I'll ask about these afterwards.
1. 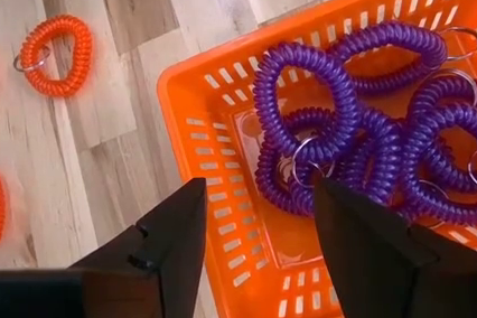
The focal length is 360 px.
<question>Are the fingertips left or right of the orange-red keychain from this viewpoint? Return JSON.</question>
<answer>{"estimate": "right"}</answer>
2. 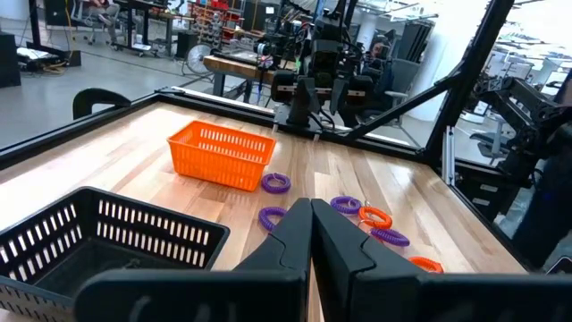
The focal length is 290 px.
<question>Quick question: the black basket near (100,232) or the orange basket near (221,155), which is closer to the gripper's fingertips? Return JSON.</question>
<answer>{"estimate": "black basket"}</answer>
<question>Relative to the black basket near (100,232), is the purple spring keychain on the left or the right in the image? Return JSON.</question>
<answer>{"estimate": "right"}</answer>
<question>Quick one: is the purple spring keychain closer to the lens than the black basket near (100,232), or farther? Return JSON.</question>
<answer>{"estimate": "farther"}</answer>
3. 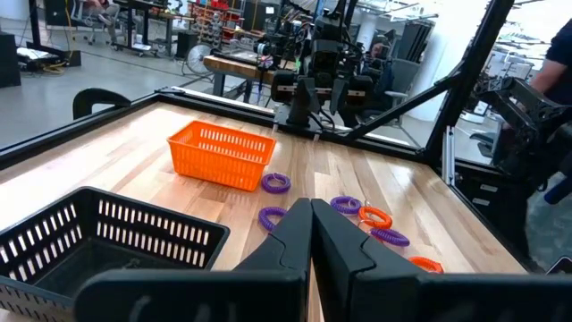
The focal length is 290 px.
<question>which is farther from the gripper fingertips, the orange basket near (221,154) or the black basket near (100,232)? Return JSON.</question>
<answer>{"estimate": "orange basket"}</answer>
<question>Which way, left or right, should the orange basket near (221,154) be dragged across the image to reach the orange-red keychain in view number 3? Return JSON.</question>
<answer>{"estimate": "right"}</answer>
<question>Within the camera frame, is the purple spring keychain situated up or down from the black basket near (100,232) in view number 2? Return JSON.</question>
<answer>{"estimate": "up"}</answer>
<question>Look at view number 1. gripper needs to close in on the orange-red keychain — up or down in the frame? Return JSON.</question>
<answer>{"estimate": "up"}</answer>
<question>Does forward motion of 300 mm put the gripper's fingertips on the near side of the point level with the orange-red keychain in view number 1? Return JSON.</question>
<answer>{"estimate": false}</answer>
